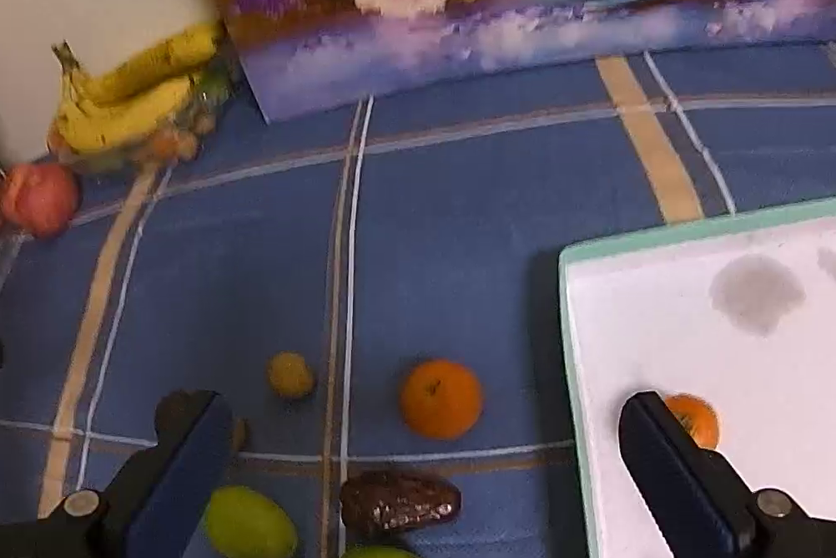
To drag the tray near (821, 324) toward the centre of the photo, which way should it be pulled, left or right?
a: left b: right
a
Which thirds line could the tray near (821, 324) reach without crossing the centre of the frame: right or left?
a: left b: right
b
